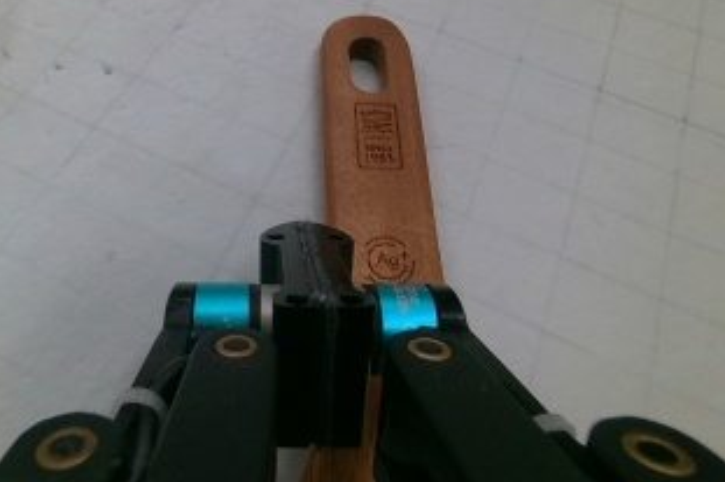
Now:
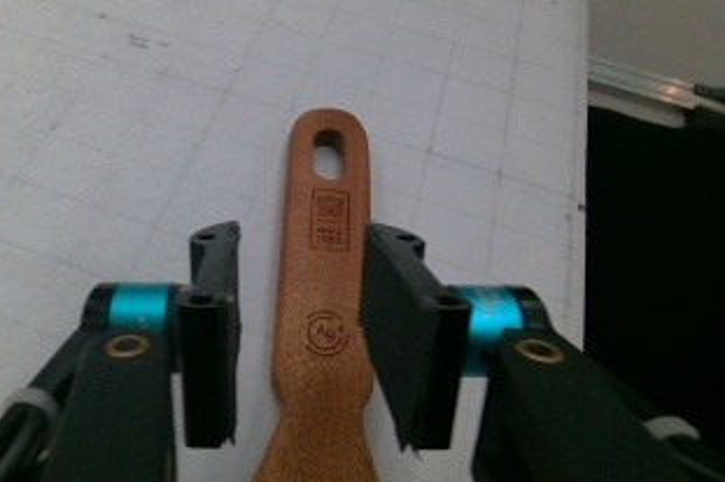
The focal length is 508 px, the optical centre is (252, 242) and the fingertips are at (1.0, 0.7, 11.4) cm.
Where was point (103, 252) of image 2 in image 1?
[232, 163]
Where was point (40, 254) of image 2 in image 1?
[164, 159]
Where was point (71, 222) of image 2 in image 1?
[196, 128]
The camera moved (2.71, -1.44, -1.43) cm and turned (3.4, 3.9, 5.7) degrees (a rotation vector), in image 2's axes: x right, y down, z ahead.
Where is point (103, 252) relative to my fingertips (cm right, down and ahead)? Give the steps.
In image 1: (232, 163)
Lens distortion: small
With the camera's turn undone = (232, 163) rotated by (-3.4, -3.9, -5.7) degrees = (191, 197)
Shift in x = 191 - 103 = 88 px
Pixels from centre = 191 - 252 = -61 px
Depth = (focal length * move right - pixels from centre * move ahead) / shift = (508 * 2.71 - (-61) * (-1.43)) / 88 = (1376.68 - 87.23) / 88 = 1289.45 / 88 = 14.7 cm
Right of the camera = (x - centre x) * depth / focal length = (103 - 252) * 14.7 / 508 = -4.3 cm
Down from the camera = (y - centre y) * depth / focal length = (252 - 242) * 14.7 / 508 = 0.3 cm
Offset = (right, down, depth) - fingertips = (-4.3, 0.3, 14.7) - (1.0, 0.7, 11.4) = (-5.3, -0.4, 3.3) cm
Between the fingers? no
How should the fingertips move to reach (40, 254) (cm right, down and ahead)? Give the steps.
In image 1: (164, 159)
Lens distortion: small
With the camera's turn undone = (164, 159) rotated by (-3.4, -3.9, -5.7) degrees = (122, 200)
Shift in x = 122 - 40 = 82 px
Pixels from centre = 122 - 252 = -130 px
Depth = (focal length * move right - pixels from centre * move ahead) / shift = (508 * 2.71 - (-130) * (-1.43)) / 82 = (1376.68 - 185.9) / 82 = 1190.78 / 82 = 14.5 cm
Right of the camera = (x - centre x) * depth / focal length = (40 - 252) * 14.5 / 508 = -6.1 cm
Down from the camera = (y - centre y) * depth / focal length = (254 - 242) * 14.5 / 508 = 0.3 cm
Offset = (right, down, depth) - fingertips = (-6.1, 0.3, 14.5) - (1.0, 0.7, 11.4) = (-7.1, -0.4, 3.1) cm
Between the fingers? no
